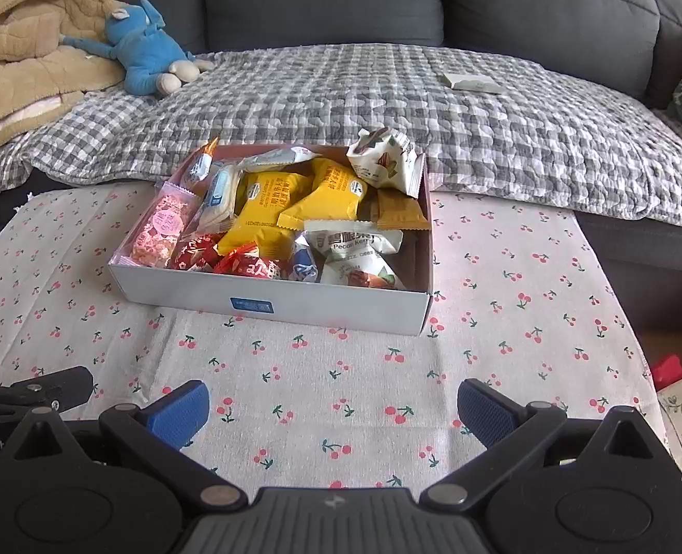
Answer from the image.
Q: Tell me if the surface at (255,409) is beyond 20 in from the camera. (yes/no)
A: No.
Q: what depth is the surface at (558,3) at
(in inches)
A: The camera is 23.9 in from the surface at (558,3).
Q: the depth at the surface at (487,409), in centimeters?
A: Estimated at 10.7 cm.
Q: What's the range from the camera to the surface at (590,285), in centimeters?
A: Maybe 31.0 cm.
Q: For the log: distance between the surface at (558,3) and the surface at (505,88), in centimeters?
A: Looks like 44.7 cm.
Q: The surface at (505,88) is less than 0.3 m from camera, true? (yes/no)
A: No.
